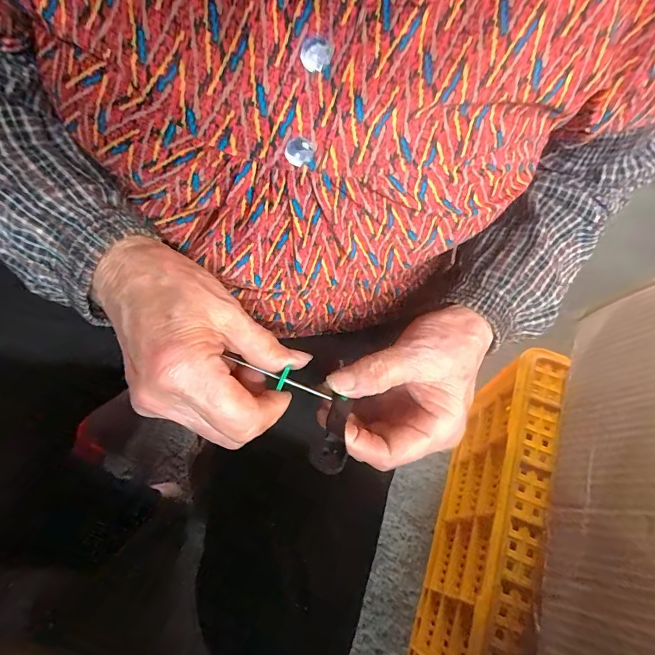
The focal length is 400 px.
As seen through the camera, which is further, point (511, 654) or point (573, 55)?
point (511, 654)

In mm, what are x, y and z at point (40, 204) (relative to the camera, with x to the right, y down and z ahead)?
(-139, -60, 195)

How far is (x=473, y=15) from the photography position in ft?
0.539

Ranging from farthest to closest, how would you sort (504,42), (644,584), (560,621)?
(560,621), (644,584), (504,42)

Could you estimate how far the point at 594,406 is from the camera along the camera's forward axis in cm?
37.4

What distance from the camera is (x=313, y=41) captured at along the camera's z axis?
0.170 m

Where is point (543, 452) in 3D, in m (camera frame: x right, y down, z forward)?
(0.281, 0.162, 0.523)

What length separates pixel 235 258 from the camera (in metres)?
0.245

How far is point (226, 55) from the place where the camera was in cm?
16.7

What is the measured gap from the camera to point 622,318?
40.3 centimetres

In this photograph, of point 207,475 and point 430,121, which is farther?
point 207,475

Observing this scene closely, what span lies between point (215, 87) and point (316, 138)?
4.8cm

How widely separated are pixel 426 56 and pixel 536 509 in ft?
1.671

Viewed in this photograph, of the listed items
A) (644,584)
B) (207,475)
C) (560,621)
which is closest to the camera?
(644,584)

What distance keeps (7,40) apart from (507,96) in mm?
262

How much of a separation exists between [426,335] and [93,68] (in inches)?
8.21

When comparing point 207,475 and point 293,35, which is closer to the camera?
point 293,35

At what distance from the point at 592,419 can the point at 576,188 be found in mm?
208

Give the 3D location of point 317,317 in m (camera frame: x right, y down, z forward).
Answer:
(-0.008, -0.007, 0.301)

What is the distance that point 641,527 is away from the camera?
287 millimetres

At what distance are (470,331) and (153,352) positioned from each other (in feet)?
0.580

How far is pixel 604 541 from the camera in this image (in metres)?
0.305

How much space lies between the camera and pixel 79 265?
196mm
